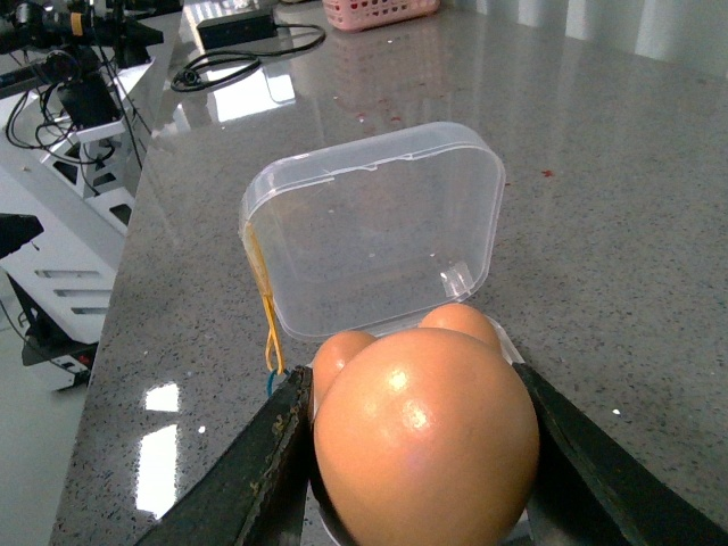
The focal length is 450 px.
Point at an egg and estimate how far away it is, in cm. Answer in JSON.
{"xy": [425, 427], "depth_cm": 6.9}
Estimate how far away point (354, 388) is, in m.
0.08
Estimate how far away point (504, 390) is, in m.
0.07
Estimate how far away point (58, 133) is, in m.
1.06
